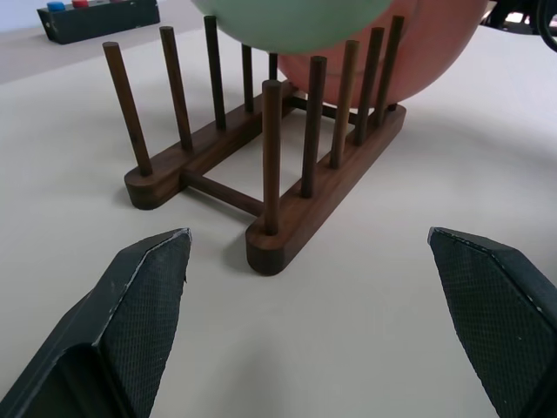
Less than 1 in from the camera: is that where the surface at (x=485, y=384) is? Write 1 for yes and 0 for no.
0
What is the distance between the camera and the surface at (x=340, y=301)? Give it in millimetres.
169 mm
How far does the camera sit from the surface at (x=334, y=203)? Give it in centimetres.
21.9 cm
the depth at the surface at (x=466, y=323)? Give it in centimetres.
8.4 cm
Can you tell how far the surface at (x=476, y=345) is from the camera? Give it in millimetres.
80 mm
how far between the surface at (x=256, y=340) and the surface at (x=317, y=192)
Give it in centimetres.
9.5 cm
